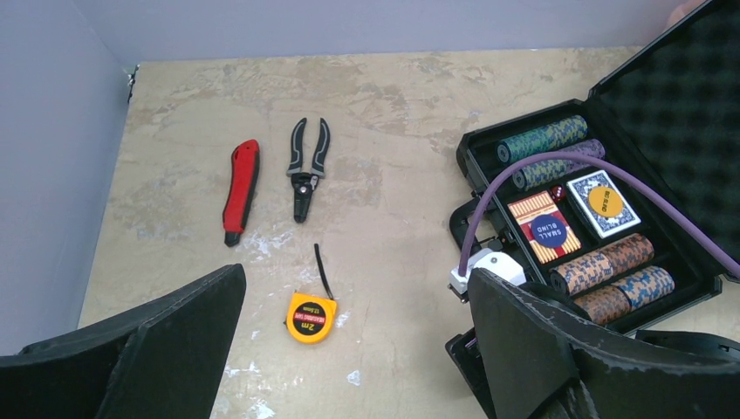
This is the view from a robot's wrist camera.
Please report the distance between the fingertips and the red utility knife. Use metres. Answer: The fingertips are 0.425 m from the red utility knife.
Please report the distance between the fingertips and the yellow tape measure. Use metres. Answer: The fingertips are 0.335 m from the yellow tape measure.
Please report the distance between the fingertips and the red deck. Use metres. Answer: The fingertips are 0.433 m from the red deck.
